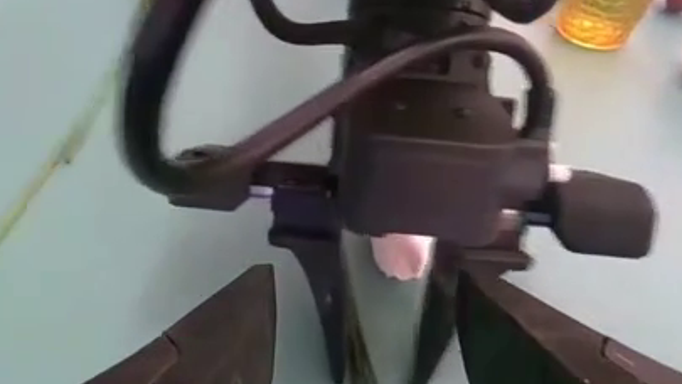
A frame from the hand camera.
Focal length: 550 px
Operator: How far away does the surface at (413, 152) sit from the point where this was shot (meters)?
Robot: 0.148 m.
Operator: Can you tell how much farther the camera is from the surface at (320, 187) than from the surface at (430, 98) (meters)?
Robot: 0.046 m.
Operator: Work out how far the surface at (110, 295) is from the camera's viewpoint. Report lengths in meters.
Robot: 0.266 m.
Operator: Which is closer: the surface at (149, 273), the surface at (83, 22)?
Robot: The surface at (149, 273).
